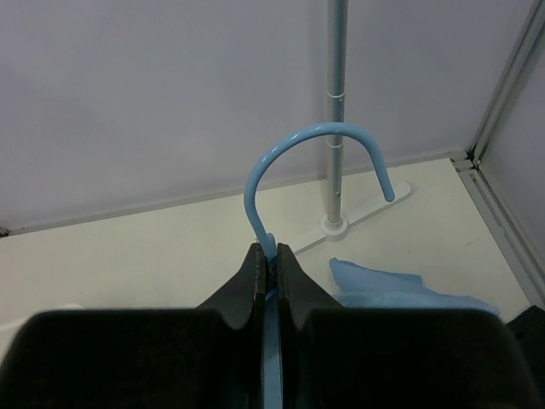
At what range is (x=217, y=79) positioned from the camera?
56.6 cm

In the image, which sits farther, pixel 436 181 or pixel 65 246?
pixel 65 246

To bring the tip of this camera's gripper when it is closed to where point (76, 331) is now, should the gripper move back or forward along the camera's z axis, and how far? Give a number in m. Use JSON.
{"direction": "back", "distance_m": 0.117}

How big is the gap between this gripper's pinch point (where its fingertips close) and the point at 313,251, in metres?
0.529

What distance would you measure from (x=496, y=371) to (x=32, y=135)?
769 millimetres

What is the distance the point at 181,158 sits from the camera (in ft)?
2.304

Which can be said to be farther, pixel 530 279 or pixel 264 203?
pixel 264 203

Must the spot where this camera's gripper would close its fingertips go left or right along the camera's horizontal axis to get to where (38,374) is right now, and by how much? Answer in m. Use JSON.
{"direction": "left", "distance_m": 0.020}

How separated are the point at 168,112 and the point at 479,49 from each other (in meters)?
0.560

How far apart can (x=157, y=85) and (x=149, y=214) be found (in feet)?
1.108

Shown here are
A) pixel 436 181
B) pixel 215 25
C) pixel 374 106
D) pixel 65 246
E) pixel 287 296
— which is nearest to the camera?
pixel 287 296

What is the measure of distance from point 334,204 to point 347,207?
0.425 ft

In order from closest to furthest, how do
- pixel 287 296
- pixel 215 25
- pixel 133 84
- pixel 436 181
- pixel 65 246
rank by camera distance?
pixel 287 296 < pixel 215 25 < pixel 133 84 < pixel 436 181 < pixel 65 246

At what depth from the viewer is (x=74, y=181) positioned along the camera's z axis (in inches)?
28.50

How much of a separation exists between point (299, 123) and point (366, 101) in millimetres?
134

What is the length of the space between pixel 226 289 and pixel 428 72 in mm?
639

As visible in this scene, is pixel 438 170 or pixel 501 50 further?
pixel 438 170

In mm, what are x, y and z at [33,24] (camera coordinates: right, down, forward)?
(-343, -260, 468)

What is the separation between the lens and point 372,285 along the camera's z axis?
58.4 cm

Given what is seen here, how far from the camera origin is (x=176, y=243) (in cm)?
73.4

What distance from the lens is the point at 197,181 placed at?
0.767 meters

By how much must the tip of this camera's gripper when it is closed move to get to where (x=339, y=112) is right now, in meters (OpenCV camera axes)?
(0.083, -0.142, 0.275)

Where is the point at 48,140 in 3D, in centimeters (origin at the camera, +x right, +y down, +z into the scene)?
(-43.4, -12.9, 62.8)

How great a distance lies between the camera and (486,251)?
612 millimetres

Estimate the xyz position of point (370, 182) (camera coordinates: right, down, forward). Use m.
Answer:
(0.211, -0.057, 0.747)

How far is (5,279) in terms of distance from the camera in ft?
2.468

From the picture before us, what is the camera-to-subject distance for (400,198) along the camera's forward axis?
69.3cm
